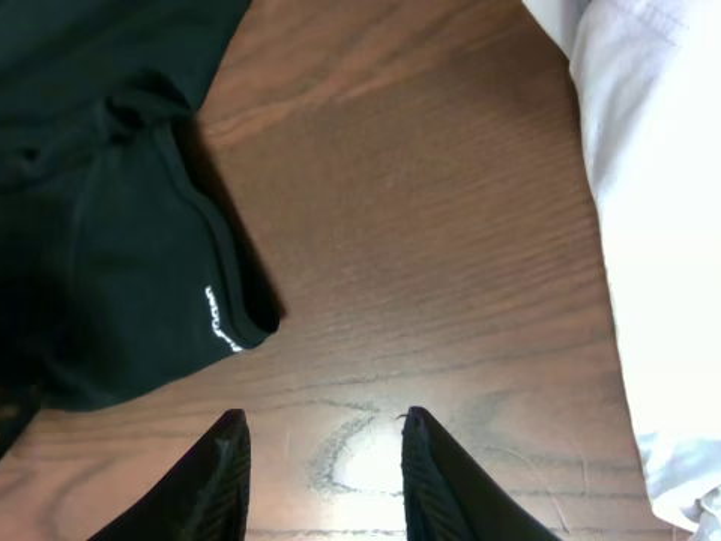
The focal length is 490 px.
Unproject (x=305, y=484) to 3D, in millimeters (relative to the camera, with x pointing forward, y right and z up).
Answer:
(296, -34, -131)

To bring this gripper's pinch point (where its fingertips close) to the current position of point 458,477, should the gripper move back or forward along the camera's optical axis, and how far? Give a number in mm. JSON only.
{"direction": "back", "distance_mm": 25}

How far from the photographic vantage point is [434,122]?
0.27m

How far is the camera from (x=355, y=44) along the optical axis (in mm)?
279

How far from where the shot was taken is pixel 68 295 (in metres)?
0.33

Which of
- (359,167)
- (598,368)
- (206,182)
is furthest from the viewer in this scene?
(206,182)

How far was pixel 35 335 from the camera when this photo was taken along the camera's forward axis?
0.34m

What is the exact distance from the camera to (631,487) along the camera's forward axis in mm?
251

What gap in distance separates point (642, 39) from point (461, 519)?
19.7 centimetres

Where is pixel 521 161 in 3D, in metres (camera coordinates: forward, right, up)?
(0.259, 0.083, 0.057)

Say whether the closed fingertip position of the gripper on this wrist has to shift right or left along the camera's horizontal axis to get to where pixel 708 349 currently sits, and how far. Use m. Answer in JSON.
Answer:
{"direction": "right", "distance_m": 0.140}

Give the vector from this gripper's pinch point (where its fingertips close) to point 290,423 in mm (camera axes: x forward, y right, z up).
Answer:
(203, -36, -59)

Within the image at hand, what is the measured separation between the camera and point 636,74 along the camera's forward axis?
194 mm

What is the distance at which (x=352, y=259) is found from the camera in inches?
11.20

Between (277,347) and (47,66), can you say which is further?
(47,66)

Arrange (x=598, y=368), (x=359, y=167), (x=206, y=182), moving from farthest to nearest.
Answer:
(x=206, y=182) → (x=359, y=167) → (x=598, y=368)

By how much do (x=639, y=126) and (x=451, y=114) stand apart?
98mm

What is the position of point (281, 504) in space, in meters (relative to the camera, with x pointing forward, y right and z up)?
(0.301, -0.049, -0.146)

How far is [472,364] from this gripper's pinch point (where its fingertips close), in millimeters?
188

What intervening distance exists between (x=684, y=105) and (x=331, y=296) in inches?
7.34

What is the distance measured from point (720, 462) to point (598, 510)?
0.07 metres

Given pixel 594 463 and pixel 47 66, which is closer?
pixel 594 463

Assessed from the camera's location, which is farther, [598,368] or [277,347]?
[277,347]

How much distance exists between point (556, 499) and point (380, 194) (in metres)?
0.19

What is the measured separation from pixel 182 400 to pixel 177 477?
277mm

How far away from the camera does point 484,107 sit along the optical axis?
0.26 m

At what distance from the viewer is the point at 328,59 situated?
0.28m
